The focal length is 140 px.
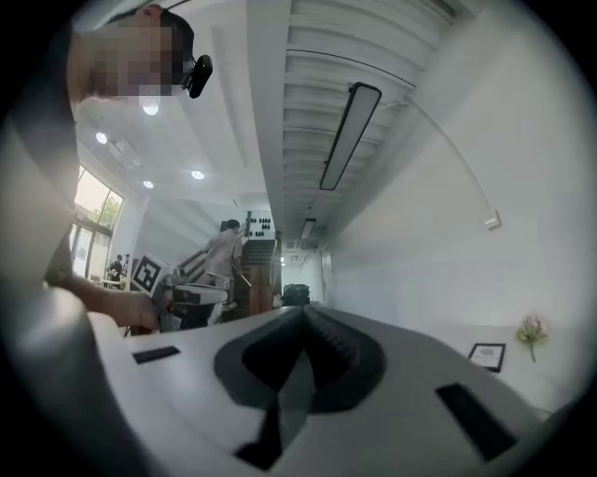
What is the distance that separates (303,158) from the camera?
1.67 metres

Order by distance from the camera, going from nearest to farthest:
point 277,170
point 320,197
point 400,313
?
point 400,313 → point 277,170 → point 320,197

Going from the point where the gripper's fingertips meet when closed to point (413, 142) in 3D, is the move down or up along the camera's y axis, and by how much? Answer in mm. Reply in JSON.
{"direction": "up", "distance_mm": 907}

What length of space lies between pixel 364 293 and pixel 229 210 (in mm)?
4186

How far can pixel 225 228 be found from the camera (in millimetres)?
3423

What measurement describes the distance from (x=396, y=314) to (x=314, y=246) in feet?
13.44

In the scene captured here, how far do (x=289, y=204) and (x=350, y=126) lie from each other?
1959 mm

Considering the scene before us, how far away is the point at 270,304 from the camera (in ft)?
3.43

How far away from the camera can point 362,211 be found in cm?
195.3

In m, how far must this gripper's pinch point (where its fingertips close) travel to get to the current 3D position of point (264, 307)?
1.08

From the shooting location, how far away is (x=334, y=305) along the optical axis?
3.18 metres

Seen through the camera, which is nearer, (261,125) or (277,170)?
(261,125)

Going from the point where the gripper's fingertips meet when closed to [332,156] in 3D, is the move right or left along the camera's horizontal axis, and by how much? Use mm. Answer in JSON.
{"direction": "right", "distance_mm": 295}

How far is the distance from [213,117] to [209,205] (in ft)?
7.74

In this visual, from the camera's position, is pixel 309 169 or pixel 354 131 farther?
pixel 309 169

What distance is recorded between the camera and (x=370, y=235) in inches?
69.36

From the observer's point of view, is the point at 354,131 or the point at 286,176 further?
the point at 286,176

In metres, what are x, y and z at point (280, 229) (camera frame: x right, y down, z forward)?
(-0.558, -0.196, 3.520)

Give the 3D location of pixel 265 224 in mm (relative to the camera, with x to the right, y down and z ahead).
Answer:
(-1883, -680, 7002)

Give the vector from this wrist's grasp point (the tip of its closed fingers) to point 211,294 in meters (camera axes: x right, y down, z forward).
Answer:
(-0.170, 0.059, 0.127)

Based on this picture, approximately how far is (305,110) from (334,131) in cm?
39.1

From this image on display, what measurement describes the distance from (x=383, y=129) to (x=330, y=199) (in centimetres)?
156.1

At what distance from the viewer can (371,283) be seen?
171.1cm

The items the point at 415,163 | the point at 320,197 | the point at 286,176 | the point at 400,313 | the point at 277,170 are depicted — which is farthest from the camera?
the point at 320,197

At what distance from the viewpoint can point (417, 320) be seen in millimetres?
911

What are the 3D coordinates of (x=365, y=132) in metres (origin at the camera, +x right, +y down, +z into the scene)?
(0.697, -1.163, 1.270)

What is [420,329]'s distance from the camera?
858 millimetres
